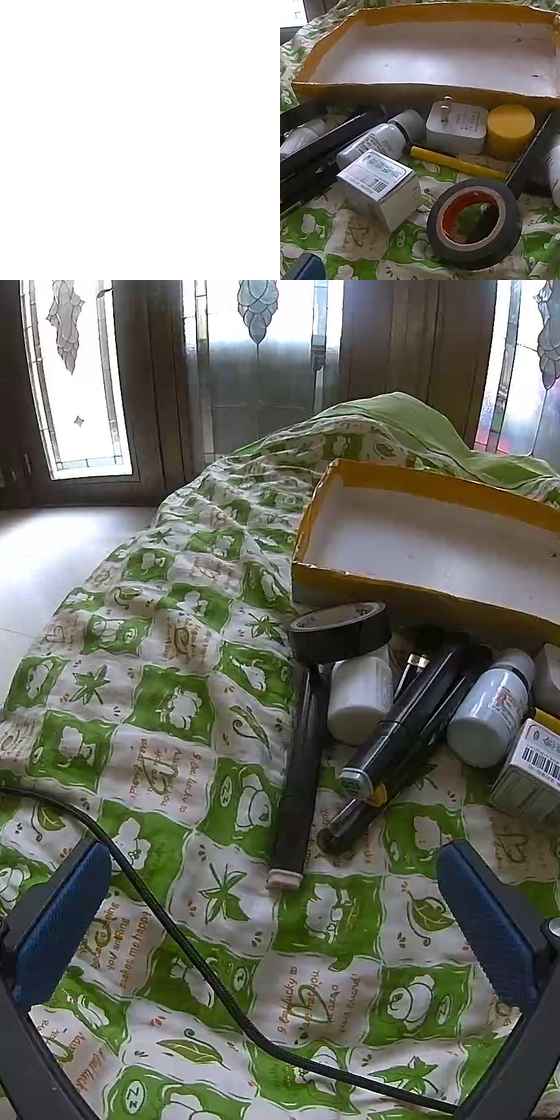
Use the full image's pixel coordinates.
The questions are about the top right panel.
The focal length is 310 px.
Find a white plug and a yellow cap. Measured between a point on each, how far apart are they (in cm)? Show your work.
White plug: pixel (457, 127), depth ≈ 25.3 cm
Yellow cap: pixel (510, 128), depth ≈ 24.3 cm
Gap across the image ≈ 4.2 cm
Depth gap = 25.3 − 24.3 = 1.0 cm
Straight-line distance = √(gap across the image² + depth gap²) = √(4.2² + 1.0²) = 4.3 cm
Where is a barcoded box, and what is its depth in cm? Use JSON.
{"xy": [381, 186], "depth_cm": 19.0}
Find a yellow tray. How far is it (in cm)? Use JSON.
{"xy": [429, 89], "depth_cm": 26.7}
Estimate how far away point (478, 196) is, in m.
0.208
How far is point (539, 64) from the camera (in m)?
0.350
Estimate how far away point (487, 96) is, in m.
0.260
